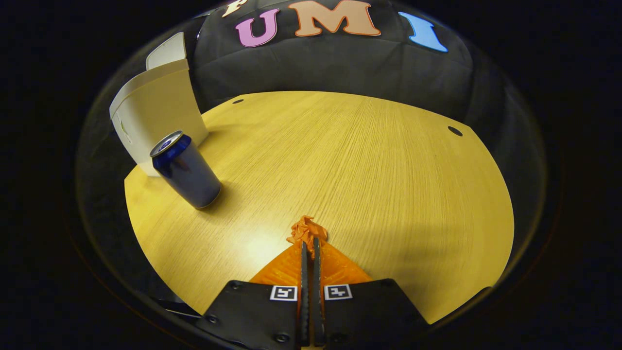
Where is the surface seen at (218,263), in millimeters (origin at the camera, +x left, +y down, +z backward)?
(95, 89, -136)

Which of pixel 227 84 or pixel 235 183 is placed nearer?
pixel 235 183

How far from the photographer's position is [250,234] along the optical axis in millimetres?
159

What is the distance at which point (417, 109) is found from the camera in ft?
1.28

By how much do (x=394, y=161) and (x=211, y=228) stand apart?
0.28m

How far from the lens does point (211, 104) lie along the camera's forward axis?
2.788 ft

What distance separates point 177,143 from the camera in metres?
0.12

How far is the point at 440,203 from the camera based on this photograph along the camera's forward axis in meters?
0.16

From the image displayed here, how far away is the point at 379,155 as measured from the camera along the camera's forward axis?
22.6 centimetres

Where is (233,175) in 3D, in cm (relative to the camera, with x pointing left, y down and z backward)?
(11.0, -2.5, -22.3)

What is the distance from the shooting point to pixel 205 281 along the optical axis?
0.393 feet

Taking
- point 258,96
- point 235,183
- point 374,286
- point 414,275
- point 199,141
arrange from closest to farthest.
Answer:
1. point 374,286
2. point 414,275
3. point 235,183
4. point 199,141
5. point 258,96

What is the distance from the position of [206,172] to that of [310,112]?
30.5 cm

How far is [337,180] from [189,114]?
35.2 centimetres

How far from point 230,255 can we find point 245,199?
0.08 meters

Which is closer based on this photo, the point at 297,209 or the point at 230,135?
the point at 297,209

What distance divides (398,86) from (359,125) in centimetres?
41.4

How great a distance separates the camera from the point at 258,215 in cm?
17.5

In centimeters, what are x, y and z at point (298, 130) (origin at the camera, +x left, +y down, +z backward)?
(1.6, -13.5, -29.7)

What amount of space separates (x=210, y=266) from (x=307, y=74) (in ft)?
2.59

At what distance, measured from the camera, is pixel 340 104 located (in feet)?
1.30

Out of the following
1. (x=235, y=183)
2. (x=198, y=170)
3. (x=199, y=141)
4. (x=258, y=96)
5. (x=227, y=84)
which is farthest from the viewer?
(x=227, y=84)
